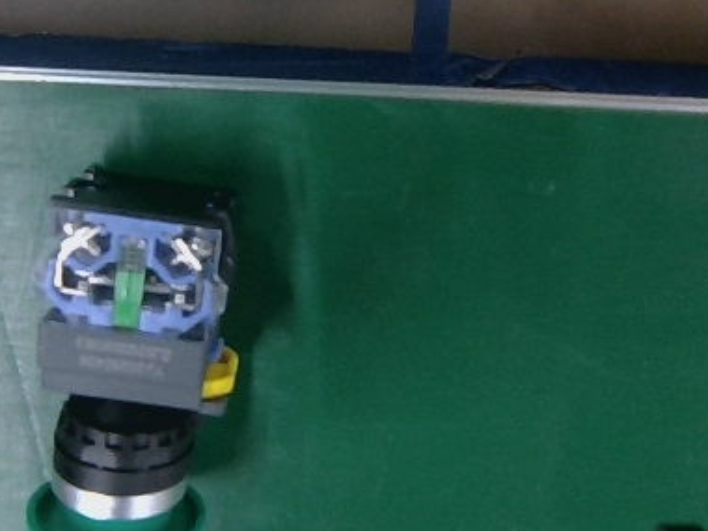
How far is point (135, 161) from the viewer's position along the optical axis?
17.9cm

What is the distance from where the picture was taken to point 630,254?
188 mm

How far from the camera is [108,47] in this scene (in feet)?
0.785

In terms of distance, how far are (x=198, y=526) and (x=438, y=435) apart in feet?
0.191

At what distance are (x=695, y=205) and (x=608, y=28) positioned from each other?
80 mm

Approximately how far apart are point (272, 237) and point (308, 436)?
0.157 ft

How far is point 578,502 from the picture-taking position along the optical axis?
206 millimetres

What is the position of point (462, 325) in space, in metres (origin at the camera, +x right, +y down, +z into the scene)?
(0.024, 0.013, 0.192)

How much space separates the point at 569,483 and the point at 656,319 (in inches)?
1.71

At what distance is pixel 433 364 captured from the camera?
19.4 centimetres

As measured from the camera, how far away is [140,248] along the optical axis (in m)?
0.165

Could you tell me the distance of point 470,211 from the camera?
184 mm

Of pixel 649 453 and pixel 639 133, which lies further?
pixel 649 453

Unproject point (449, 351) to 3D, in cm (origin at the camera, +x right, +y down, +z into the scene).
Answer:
(2.1, 1.9, 19.4)

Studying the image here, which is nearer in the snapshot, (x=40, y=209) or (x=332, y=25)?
(x=40, y=209)

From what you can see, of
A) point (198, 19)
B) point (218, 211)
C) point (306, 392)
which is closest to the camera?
point (218, 211)

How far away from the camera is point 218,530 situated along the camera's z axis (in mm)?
205

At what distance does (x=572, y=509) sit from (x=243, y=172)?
0.359 feet

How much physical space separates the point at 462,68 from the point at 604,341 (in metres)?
0.093

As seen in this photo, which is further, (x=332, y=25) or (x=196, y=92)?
(x=332, y=25)

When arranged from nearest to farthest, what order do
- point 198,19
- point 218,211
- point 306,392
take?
point 218,211
point 306,392
point 198,19

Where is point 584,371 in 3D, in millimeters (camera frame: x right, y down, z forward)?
(51, 24, 196)

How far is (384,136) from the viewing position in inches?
7.05
